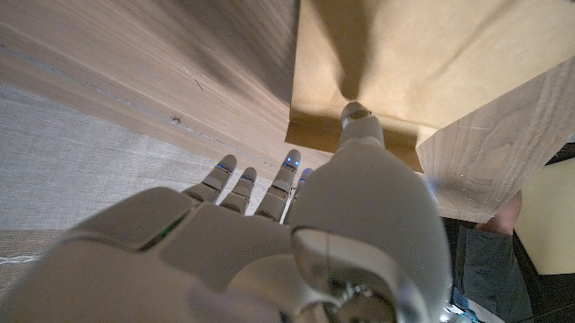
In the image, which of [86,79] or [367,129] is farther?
[86,79]

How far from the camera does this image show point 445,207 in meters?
0.55

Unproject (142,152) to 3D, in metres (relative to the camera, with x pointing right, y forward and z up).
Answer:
(-0.409, 0.549, 0.041)

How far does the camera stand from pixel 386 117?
163 millimetres

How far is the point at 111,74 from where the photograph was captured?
23.1 centimetres

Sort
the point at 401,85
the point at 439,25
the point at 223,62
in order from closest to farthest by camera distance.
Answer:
the point at 439,25 < the point at 401,85 < the point at 223,62

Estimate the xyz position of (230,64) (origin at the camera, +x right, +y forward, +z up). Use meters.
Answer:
(-0.049, 0.162, 0.078)

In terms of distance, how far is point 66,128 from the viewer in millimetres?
442

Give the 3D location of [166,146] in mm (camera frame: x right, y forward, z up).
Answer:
(-370, 593, 59)

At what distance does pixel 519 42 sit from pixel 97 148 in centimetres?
69.1

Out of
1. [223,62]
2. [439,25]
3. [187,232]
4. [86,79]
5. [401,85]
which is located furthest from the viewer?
[86,79]

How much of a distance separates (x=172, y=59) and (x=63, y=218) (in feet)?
1.70

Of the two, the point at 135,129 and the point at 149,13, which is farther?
the point at 135,129

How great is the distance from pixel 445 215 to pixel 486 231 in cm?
66.9

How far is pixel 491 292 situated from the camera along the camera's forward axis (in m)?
1.03

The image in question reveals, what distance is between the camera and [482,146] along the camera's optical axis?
0.20 m

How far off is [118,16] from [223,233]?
0.564ft

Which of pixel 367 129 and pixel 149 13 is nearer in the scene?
pixel 367 129

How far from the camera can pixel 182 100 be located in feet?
0.84

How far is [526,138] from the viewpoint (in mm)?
168

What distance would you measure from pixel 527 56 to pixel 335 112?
0.339ft

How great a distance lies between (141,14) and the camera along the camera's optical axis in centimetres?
13.3

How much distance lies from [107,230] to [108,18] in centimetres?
16.7
